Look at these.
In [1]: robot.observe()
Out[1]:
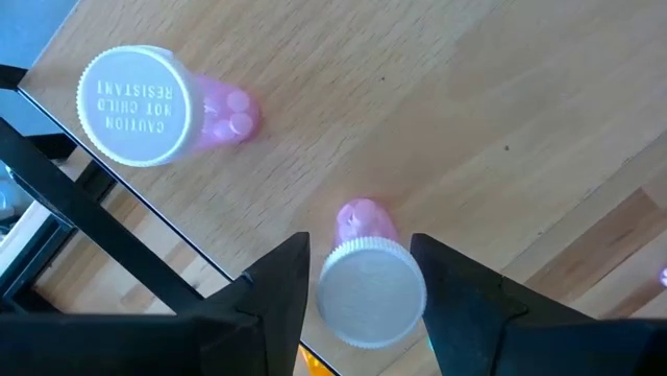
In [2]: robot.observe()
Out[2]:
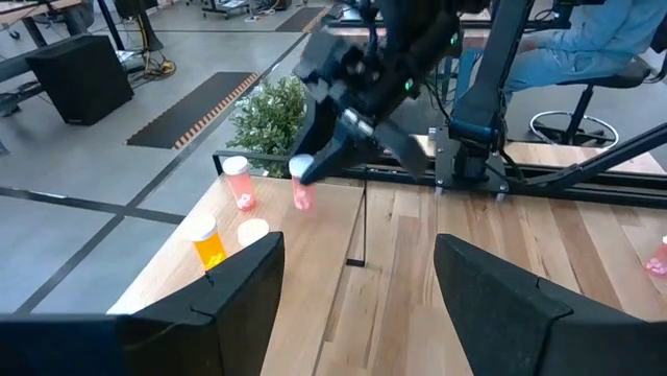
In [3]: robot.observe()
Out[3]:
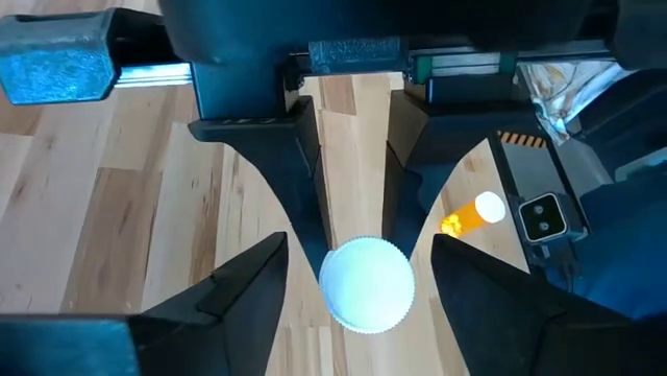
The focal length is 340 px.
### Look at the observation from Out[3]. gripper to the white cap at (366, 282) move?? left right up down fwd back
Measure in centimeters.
left 0.1 cm / down 0.1 cm / back 1.6 cm

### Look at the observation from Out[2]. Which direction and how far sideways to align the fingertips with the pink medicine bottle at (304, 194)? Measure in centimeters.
left 4.7 cm

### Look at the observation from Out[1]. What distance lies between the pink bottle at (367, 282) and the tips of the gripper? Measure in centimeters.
~3.2 cm

